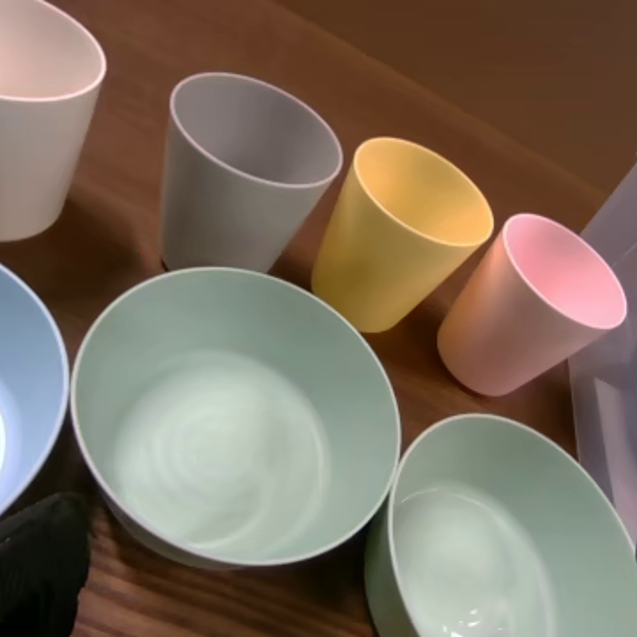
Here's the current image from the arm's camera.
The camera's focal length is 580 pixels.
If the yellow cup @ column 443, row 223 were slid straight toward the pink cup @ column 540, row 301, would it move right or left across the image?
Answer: right
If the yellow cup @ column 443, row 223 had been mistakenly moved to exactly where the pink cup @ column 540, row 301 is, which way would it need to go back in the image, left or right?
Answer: left
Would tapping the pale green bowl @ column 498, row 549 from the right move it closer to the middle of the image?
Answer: yes
